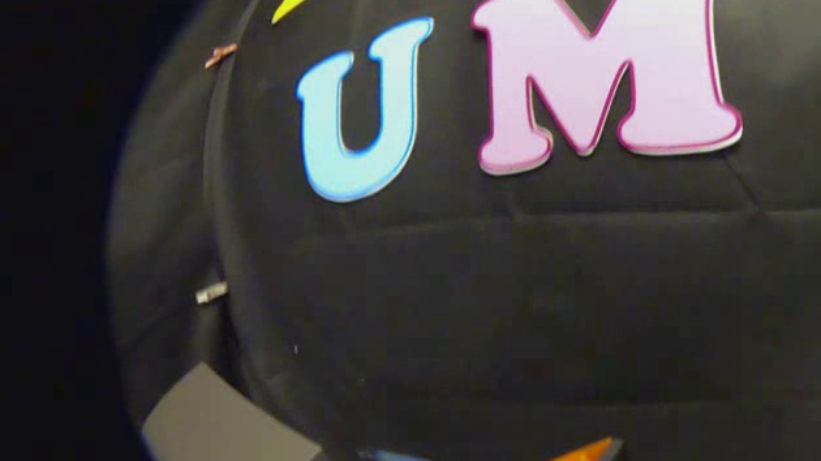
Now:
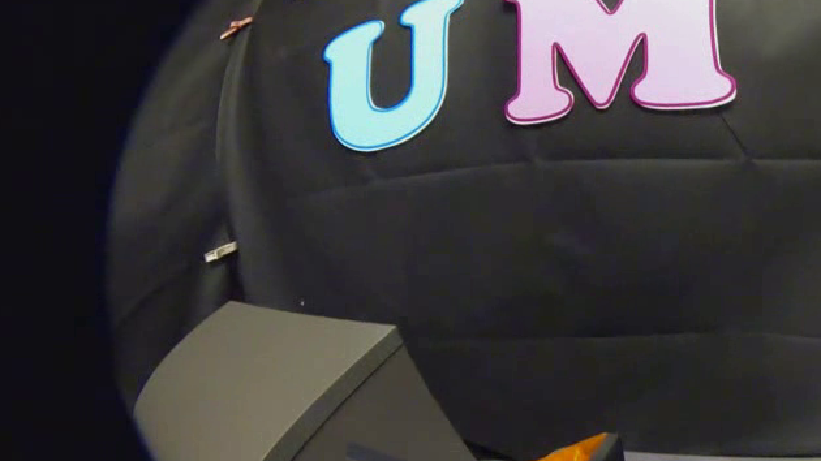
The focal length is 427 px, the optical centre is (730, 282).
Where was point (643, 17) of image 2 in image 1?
[628, 41]
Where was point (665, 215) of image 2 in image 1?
[664, 276]
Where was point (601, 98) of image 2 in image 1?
[583, 141]
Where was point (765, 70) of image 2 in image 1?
[776, 101]
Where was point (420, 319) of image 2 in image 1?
[406, 381]
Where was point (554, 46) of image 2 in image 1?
[528, 79]
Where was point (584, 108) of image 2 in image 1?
[565, 154]
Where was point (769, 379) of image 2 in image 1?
[788, 448]
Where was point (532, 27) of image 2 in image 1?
[503, 58]
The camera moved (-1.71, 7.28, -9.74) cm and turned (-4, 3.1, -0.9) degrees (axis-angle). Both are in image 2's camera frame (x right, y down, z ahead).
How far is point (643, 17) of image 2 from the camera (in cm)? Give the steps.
Same point in image 1: (628, 41)
Lens distortion: too large to triangulate
Estimated depth ~ 52.8 cm
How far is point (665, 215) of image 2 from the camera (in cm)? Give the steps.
Same point in image 1: (664, 276)
Lens distortion: too large to triangulate
Estimated depth ~ 68.1 cm
